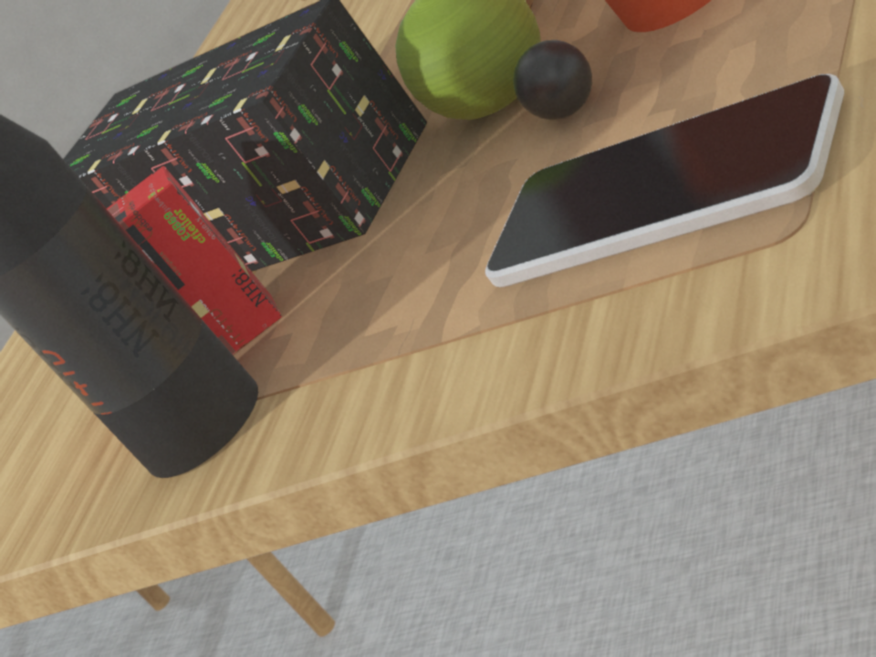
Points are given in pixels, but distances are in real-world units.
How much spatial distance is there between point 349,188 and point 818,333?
296mm

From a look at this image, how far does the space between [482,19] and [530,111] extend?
0.051m

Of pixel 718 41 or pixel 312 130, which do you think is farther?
pixel 312 130

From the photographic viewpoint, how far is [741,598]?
165.6 cm

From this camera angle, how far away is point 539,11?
0.830 metres

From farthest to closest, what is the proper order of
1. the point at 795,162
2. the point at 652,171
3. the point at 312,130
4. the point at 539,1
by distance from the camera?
1. the point at 539,1
2. the point at 312,130
3. the point at 652,171
4. the point at 795,162

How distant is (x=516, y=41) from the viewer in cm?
73.2

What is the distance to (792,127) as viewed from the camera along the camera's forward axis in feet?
1.907

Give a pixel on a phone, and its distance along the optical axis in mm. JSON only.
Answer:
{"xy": [671, 182], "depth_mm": 603}

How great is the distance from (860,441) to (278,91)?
3.802ft

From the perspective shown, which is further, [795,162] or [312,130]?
[312,130]

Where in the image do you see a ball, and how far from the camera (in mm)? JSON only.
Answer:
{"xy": [552, 79], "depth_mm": 694}

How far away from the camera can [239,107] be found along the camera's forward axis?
720mm

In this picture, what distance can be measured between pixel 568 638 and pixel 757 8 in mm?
1175

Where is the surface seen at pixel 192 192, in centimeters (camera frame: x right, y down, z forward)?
(-11.7, -6.5, 76.7)

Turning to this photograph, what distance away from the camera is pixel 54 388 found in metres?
0.833

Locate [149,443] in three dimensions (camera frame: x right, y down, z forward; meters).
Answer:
(-0.120, 0.047, 0.666)

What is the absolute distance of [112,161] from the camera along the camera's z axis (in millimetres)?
772

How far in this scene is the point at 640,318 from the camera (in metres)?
0.564
